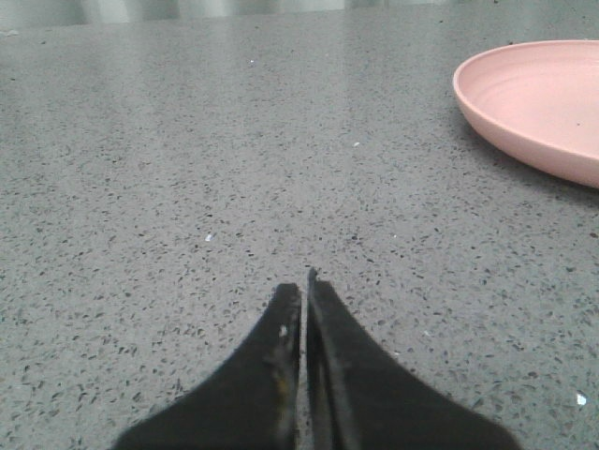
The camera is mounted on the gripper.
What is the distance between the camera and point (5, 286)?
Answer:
20.2cm
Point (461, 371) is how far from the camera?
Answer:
15.5cm
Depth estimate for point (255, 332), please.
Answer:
8.6cm
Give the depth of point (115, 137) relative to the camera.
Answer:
32.1cm
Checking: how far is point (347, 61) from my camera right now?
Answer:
43.3cm
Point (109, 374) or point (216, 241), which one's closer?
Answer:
point (109, 374)
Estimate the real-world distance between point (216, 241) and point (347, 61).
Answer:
27.6cm
